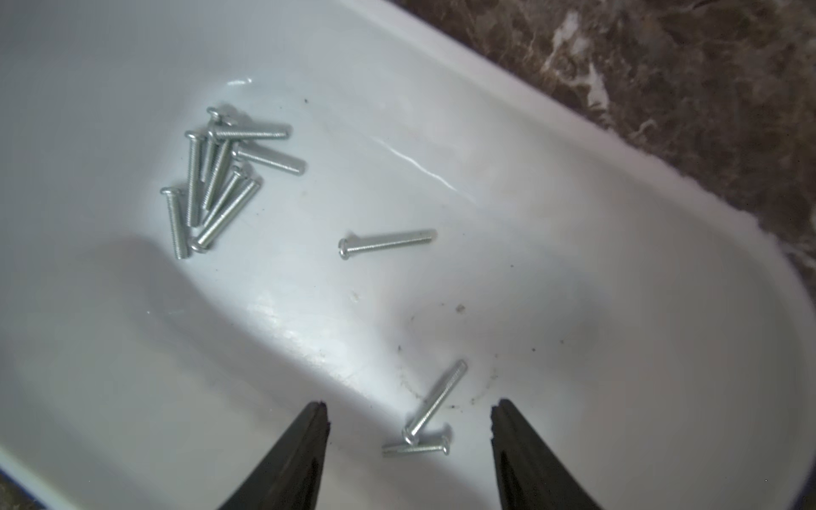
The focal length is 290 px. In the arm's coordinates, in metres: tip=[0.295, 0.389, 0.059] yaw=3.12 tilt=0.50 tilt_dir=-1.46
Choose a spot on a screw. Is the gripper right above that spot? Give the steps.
Screw: pixel (446, 385)
Where the gripper would land: (413, 372)
Offset right in the picture ≈ 0.016 m
Offset up in the picture ≈ -0.005 m
Picture right, in the arm's axes = (cos(yaw), sin(yaw)) = (cos(3.12), sin(3.12)) = (-1.000, 0.022)
Picture up, in the arm's axes = (-sin(yaw), cos(yaw)) = (-0.022, -1.000)
Move = offset right × picture right + offset up × picture up = 0.016 × (-1.000, 0.022) + (-0.005) × (-0.022, -1.000) = (-0.016, 0.005) m
Target = tip + move = (0.295, 0.389) + (-0.016, 0.005) = (0.279, 0.394) m
Length of the move = √((-0.016)² + 0.005²) = 0.017 m
Lined up (within 0.02 m)? 0.017 < 0.02, so yes
